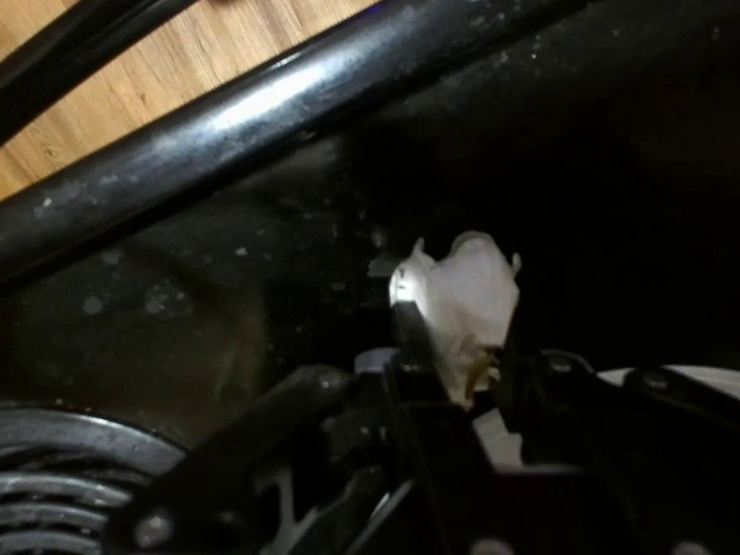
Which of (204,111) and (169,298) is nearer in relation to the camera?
(204,111)

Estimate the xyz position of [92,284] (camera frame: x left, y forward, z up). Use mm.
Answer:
(95, 190, -3)

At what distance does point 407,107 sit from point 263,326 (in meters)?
0.089

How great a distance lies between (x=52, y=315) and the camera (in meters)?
0.193

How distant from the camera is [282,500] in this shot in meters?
0.097

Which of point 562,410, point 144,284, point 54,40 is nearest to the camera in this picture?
point 562,410

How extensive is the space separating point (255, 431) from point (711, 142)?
6.82 inches

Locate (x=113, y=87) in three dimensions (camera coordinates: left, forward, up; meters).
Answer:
(0.462, 1.004, 0.343)

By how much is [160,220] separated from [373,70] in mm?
84

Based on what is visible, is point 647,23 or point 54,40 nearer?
point 647,23

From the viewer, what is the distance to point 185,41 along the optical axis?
3.253ft

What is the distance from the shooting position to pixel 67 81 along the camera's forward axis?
0.234m

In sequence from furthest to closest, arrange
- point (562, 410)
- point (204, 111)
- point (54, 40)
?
point (54, 40) > point (204, 111) > point (562, 410)

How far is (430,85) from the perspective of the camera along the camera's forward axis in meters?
0.177

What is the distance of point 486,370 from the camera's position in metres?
0.145

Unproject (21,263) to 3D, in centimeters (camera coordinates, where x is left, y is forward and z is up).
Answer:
(11.3, 17.8, 0.5)

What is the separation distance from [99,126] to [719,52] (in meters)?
1.058

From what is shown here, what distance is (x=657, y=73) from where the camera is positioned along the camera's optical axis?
0.181 metres

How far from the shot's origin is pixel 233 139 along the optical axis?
6.73 inches

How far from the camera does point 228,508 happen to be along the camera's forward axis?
0.085 meters

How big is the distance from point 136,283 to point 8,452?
0.084 metres

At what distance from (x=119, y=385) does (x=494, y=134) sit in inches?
6.24
